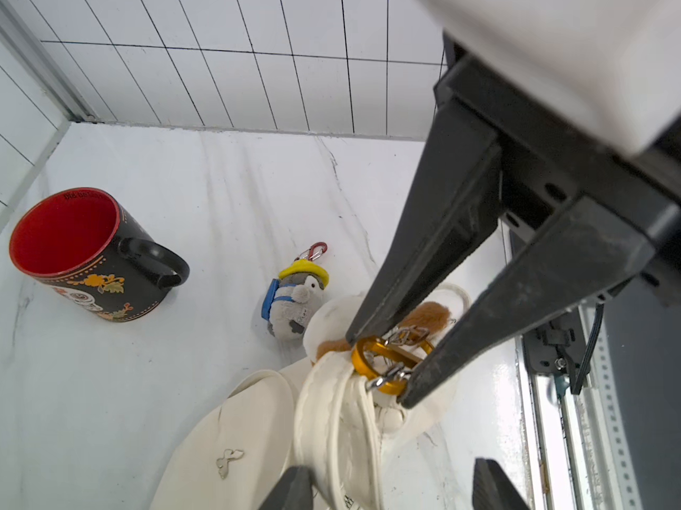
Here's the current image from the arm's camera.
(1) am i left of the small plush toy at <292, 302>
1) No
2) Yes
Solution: 1) No
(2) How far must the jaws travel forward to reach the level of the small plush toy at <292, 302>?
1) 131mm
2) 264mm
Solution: 2) 264mm
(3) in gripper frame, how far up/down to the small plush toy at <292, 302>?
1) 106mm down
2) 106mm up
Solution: 1) 106mm down
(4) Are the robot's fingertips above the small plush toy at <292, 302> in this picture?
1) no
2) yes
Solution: 1) no
